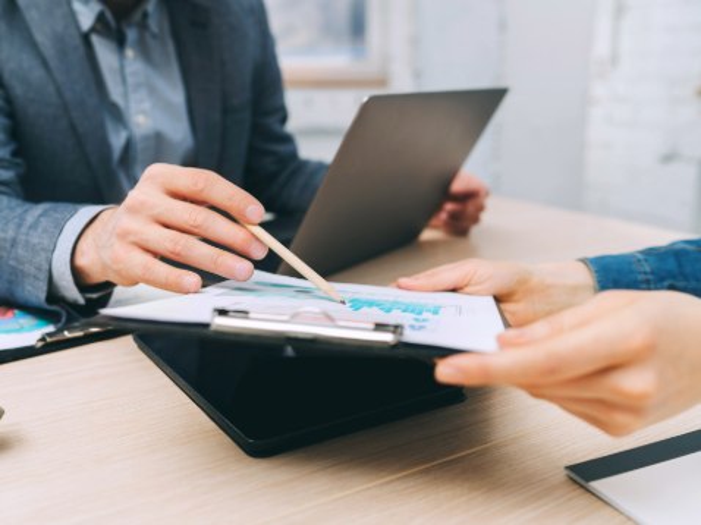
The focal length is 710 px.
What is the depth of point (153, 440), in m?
0.446
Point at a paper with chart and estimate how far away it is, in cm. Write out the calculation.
Pixel: (360, 301)
Edge pixels: (104, 310), (500, 318)
Size in the image = √((500 − 104)² + (318 − 310)²) = 396 px
Actual size ≈ 25.4 cm
Distance from the camera = focal length × actual size ÷ size in the image = 710 × 25.4 ÷ 396 = 45.5 cm
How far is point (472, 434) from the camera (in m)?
0.452
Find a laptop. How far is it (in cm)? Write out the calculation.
Pixel: (389, 176)
Edge pixels: (295, 273), (500, 88)
Size in the image = √((500 − 295)² + (273 − 88)²) = 276 px
Actual size ≈ 25.7 cm
Distance from the camera = focal length × actual size ÷ size in the image = 710 × 25.7 ÷ 276 = 66.1 cm
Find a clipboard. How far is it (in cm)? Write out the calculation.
Pixel: (286, 335)
Edge pixels: (84, 323), (509, 326)
Size in the image = √((509 − 84)² + (326 − 323)²) = 425 px
Actual size ≈ 23.0 cm
Distance from the camera = focal length × actual size ÷ size in the image = 710 × 23.0 ÷ 425 = 38.4 cm
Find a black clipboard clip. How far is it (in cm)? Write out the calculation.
Pixel: (305, 326)
Edge pixels: (211, 318), (401, 335)
Size in the image = √((401 − 211)² + (335 − 318)²) = 191 px
Actual size ≈ 10.3 cm
Distance from the camera = focal length × actual size ÷ size in the image = 710 × 10.3 ÷ 191 = 38.3 cm
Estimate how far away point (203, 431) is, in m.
0.455
